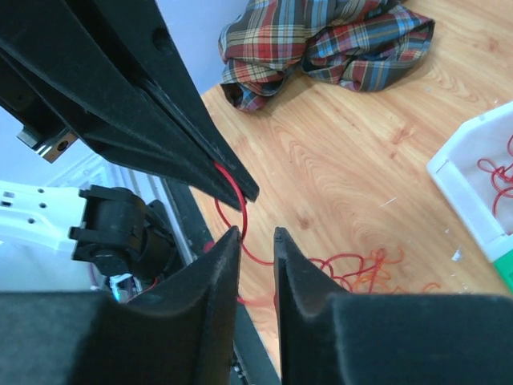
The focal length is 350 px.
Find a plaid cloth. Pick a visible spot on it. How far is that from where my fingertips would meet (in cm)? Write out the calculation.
Where the fingertips would meet: at (258, 236), depth ≈ 14.9 cm
Plaid cloth: at (354, 42), depth ≈ 47.6 cm
Ahead = object depth − fingertip depth = 47.6 − 14.9 = 32.7 cm
Right of the fingertips ≈ 12.0 cm
Down from the fingertips ≈ -22.5 cm
Distance = √(ahead² + right² + down²) = √(32.7² + 12.0² + (-22.5)²) = 41.5 cm
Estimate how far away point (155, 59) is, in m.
0.12
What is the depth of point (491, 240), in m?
0.32
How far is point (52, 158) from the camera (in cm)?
16.3
